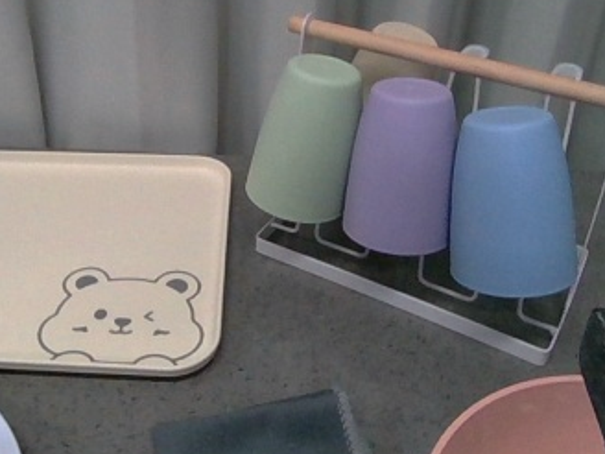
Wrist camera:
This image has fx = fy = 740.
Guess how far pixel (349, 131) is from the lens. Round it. ~52cm.
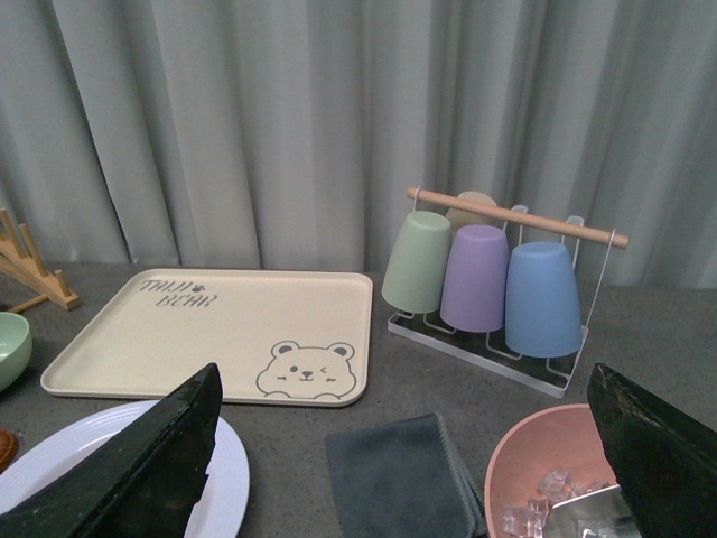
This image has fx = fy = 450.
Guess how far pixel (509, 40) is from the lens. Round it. ~57cm.
